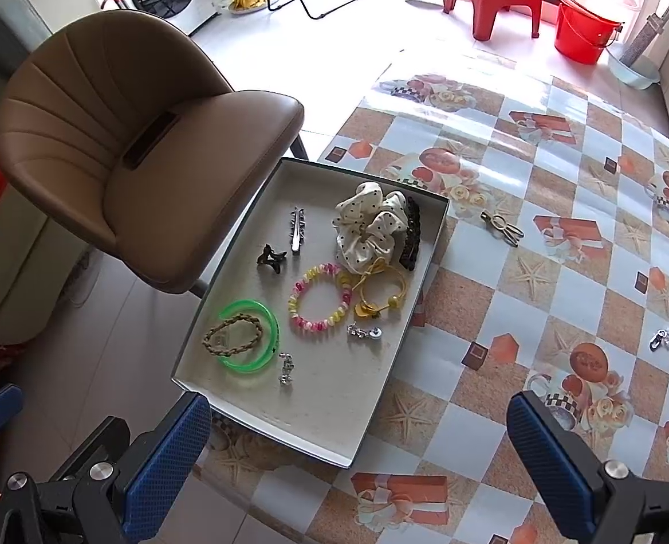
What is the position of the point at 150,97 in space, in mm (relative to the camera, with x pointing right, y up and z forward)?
(-467, 442, 721)

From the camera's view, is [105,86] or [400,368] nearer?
[400,368]

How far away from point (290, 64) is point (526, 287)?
153.2cm

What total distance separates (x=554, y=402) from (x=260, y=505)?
1.054 ft

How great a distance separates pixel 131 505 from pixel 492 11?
1.832 m

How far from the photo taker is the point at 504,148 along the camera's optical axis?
0.410 m

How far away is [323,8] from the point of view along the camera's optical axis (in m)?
1.616

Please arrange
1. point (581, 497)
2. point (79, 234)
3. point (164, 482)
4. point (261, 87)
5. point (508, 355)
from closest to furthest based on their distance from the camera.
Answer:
point (581, 497) < point (164, 482) < point (508, 355) < point (79, 234) < point (261, 87)

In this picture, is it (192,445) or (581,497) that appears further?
(192,445)

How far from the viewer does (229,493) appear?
12.22 inches

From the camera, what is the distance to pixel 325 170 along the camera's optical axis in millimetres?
404

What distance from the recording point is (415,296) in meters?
0.356

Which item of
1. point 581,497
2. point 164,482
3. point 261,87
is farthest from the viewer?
point 261,87

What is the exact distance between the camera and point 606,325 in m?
0.304

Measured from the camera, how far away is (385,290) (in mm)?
363

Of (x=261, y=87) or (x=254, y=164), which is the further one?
(x=261, y=87)

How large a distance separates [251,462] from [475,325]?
27.1 cm

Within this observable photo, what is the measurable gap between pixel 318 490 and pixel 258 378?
13.3 centimetres

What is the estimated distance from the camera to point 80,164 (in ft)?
2.135

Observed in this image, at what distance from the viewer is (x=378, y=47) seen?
138.4 centimetres

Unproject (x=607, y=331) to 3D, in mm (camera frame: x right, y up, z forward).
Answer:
(304, -62, 302)

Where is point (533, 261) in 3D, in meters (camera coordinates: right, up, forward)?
(0.221, 0.015, 0.349)

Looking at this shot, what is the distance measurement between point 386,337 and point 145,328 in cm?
99.1
